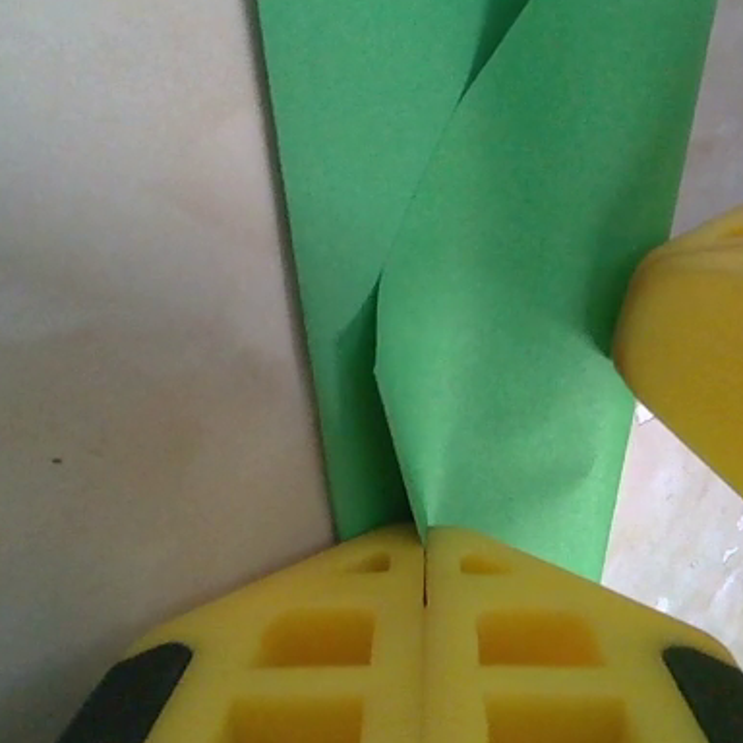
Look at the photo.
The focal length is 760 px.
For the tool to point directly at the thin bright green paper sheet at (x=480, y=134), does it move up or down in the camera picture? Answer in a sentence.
To point straight at the thin bright green paper sheet, the robot's hand shifts in its camera picture up.

